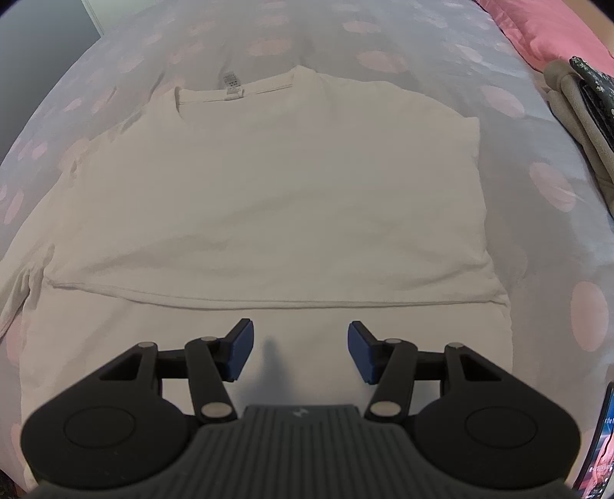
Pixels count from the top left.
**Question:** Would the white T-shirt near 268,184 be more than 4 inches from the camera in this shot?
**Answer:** yes

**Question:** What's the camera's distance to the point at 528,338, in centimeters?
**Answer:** roughly 16.9 centimeters

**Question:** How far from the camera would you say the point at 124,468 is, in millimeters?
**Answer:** roughly 35 millimeters

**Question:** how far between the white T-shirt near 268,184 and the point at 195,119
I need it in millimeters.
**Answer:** roughly 155 millimeters

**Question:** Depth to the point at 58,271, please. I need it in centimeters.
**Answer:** roughly 22.9 centimeters

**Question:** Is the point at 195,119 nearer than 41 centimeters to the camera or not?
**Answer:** yes

